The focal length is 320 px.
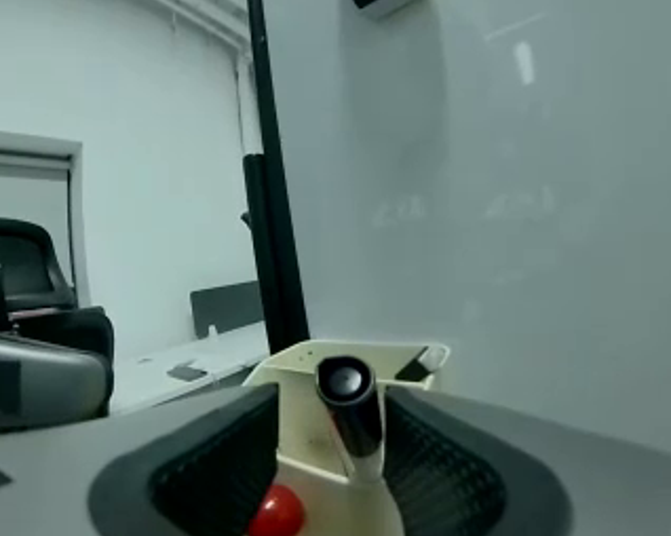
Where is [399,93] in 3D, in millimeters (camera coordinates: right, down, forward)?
(44, -116, 192)

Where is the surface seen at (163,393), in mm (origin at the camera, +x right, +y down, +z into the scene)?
(-509, 386, 865)

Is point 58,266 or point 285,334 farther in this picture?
point 58,266

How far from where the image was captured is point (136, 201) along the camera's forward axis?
58.49 inches

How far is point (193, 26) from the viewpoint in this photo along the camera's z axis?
1.829 meters

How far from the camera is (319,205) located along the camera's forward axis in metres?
0.242

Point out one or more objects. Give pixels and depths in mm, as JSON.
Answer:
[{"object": "whiteboard marker", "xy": [349, 414], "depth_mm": 100}]

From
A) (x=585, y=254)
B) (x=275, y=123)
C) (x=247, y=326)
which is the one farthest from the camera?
(x=247, y=326)

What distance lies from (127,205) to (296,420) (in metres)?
1.674

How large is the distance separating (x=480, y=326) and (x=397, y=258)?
6.7 centimetres

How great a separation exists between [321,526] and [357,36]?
30.5 centimetres

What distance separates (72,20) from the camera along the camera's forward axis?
1.117 metres

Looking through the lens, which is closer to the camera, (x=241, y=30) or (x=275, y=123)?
(x=275, y=123)

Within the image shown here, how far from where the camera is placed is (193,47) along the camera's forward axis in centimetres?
183.0

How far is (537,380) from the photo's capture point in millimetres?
168

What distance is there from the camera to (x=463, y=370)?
0.193 metres

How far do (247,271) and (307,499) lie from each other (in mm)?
2061

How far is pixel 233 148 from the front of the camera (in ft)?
6.933
